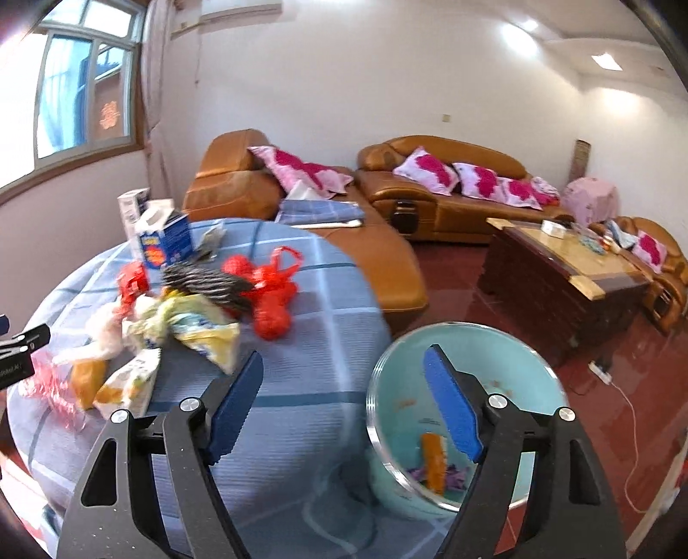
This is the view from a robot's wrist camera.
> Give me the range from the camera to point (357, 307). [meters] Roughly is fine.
0.30 m
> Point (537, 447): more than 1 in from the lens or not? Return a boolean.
true
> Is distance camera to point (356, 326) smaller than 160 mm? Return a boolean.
false
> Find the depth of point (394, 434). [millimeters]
359 mm
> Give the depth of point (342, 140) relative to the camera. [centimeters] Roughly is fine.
236 cm
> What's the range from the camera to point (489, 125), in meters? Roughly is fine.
2.38 m
